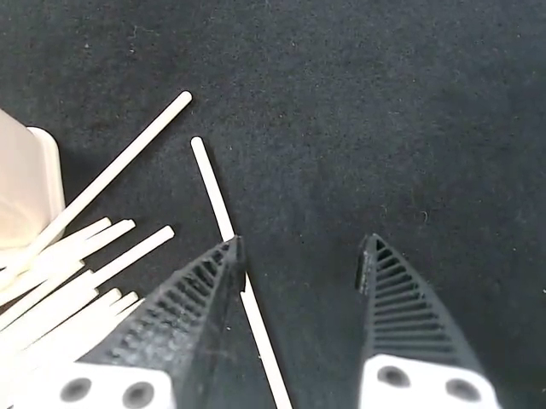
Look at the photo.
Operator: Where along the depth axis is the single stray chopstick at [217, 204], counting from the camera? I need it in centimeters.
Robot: 18.9 centimeters
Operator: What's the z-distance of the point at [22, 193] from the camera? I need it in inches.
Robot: 6.7 inches
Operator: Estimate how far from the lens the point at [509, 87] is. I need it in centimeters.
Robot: 19.1 centimeters
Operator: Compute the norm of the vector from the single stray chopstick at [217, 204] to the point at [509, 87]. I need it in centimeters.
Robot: 15.4 centimeters
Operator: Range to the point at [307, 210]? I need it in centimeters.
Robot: 18.5 centimeters
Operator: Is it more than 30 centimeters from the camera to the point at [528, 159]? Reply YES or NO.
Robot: NO
